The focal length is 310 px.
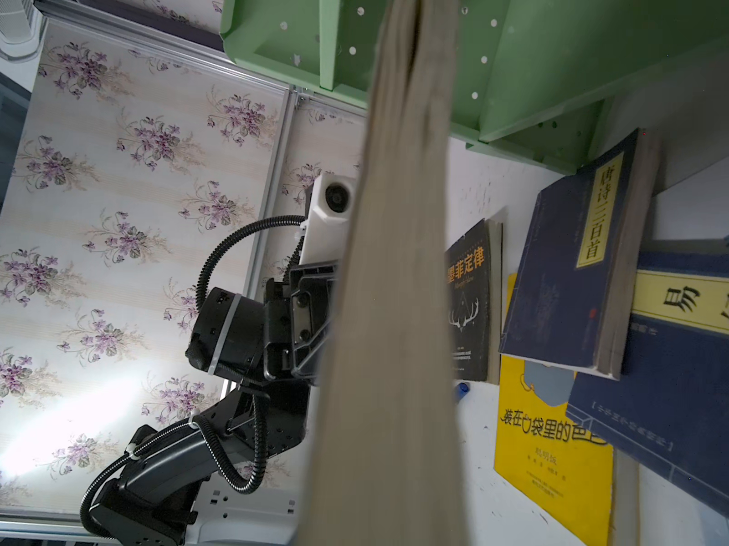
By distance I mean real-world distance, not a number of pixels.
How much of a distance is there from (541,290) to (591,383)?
0.093 meters

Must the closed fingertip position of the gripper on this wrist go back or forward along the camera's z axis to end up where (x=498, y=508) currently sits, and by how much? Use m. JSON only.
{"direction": "back", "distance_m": 0.027}

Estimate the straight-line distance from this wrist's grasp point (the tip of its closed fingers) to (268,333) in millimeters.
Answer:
130

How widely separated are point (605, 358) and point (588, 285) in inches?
2.24

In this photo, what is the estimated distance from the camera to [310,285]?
19.7cm

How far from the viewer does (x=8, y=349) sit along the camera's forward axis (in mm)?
665

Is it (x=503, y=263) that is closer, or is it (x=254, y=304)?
(x=254, y=304)

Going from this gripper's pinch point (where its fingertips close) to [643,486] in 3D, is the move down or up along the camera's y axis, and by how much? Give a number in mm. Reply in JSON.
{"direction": "down", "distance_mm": 90}

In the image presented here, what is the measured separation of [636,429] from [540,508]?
125 millimetres

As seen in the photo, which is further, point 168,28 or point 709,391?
point 168,28

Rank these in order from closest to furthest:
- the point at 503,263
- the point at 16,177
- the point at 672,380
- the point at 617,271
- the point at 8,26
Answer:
the point at 672,380 < the point at 617,271 < the point at 503,263 < the point at 16,177 < the point at 8,26

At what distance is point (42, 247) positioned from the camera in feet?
2.232

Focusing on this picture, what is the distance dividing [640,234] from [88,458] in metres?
1.043

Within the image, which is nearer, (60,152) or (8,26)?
(60,152)

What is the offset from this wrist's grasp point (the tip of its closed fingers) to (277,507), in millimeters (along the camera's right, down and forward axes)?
(-123, 264, 344)

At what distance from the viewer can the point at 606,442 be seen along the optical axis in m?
0.228

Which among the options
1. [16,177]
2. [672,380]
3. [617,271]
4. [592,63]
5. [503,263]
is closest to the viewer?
[592,63]

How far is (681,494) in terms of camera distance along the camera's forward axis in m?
0.196

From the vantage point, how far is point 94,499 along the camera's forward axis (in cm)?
34.2

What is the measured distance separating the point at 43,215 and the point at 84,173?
0.122 meters

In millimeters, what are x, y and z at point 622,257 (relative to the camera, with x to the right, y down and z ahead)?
(190, -11, 228)

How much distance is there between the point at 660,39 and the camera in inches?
5.35

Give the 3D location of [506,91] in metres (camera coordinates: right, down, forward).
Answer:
(0.118, -0.143, 0.257)

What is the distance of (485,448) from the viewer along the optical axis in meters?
0.381

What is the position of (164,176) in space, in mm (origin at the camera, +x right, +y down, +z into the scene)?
(-484, -218, 732)

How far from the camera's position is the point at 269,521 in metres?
0.422

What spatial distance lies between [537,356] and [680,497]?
11.1 centimetres
